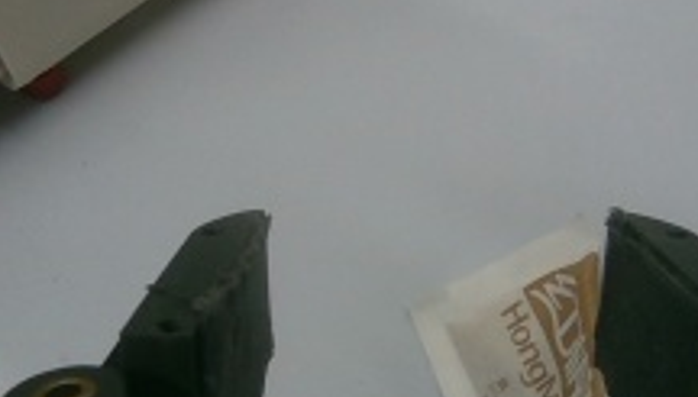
Give a pixel on a sachet, and its distance along the optical axis in inches.
(x=528, y=385), 5.9 in
What's the distance to the point at (x=234, y=114) from the camera position?
9.1 in
The point at (x=298, y=159) to the point at (x=14, y=150), how far?
3.7 in
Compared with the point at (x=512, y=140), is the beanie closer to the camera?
I can't find the beanie in this picture.
